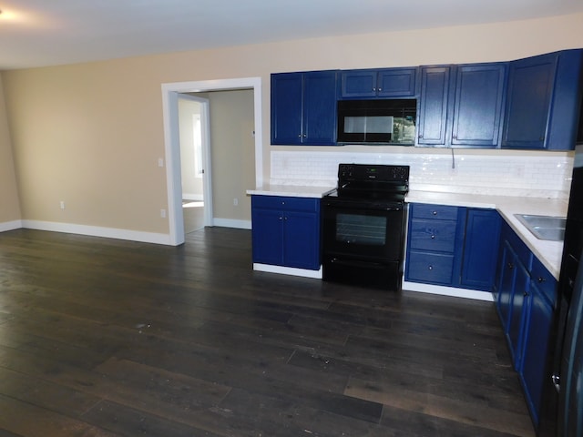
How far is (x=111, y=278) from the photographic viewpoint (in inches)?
157

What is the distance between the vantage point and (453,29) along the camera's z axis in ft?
11.7

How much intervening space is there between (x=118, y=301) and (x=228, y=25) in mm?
2724

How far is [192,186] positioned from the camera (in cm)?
906

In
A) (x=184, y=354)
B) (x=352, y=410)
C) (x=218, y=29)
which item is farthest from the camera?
(x=218, y=29)

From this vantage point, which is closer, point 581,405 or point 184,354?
point 581,405

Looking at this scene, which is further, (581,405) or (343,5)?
(343,5)

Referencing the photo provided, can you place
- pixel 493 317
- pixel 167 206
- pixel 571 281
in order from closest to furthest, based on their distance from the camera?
pixel 571 281 → pixel 493 317 → pixel 167 206

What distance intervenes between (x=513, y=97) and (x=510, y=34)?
0.62 metres

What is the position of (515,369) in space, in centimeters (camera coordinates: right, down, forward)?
(137, 92, 232)

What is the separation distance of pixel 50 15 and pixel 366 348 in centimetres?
377

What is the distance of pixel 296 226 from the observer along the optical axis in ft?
12.9

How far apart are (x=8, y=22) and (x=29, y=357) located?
298cm

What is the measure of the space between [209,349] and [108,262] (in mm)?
2494

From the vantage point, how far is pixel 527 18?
3318mm

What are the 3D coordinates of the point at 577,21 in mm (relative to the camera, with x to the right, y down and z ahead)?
(2432, -1674, 3223)

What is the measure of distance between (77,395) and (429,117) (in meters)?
3.50

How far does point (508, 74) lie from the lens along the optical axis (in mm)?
3330

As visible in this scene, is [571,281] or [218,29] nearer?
[571,281]

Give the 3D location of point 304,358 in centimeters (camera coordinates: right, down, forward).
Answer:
(9, 93, 252)

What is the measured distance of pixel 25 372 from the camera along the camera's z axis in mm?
2334

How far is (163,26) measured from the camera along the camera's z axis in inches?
141

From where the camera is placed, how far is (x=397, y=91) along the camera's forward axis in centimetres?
365
